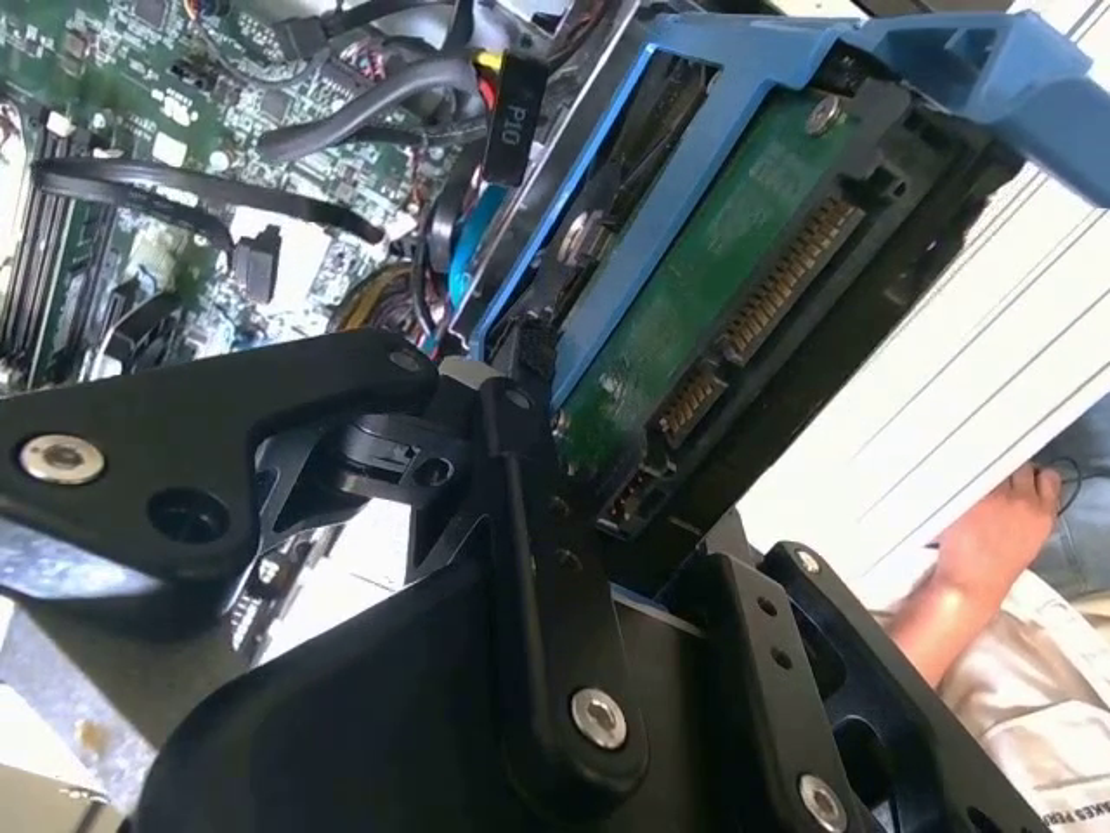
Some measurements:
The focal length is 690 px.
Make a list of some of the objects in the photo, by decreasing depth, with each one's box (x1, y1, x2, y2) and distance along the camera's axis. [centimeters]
- green computer motherboard: [0, 0, 447, 354], 30.4 cm
- black cable: [375, 33, 437, 59], 29.2 cm
- black cable: [408, 203, 435, 337], 27.7 cm
- black cable: [423, 146, 484, 274], 23.5 cm
- black cable: [33, 158, 385, 245], 19.9 cm
- black cable: [35, 167, 234, 262], 18.2 cm
- black cable: [257, 57, 479, 161], 14.7 cm

